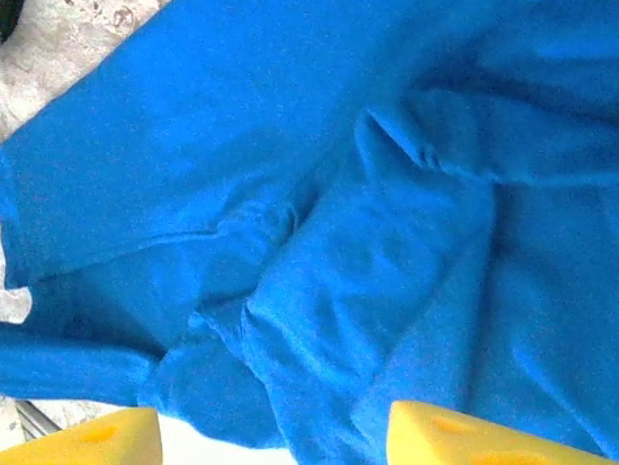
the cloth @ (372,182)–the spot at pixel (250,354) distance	12 cm
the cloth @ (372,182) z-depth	18 cm
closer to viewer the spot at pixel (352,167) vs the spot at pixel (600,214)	the spot at pixel (600,214)
